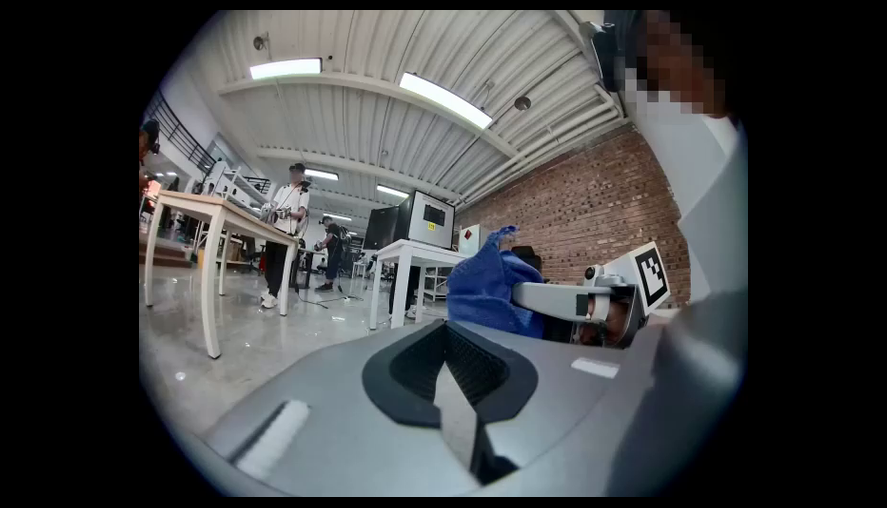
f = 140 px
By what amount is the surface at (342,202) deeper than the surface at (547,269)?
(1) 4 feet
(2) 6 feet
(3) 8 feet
3

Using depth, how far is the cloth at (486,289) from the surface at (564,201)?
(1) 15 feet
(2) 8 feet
2

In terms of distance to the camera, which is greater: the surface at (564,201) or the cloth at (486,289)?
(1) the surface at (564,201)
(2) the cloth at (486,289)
1

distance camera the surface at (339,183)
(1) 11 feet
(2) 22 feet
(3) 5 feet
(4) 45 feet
1

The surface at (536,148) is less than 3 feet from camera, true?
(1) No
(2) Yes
1

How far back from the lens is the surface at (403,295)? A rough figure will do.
2 feet

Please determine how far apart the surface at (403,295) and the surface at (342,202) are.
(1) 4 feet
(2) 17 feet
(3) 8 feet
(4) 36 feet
2

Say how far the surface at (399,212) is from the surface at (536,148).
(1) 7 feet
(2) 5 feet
1

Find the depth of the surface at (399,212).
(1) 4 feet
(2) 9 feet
1

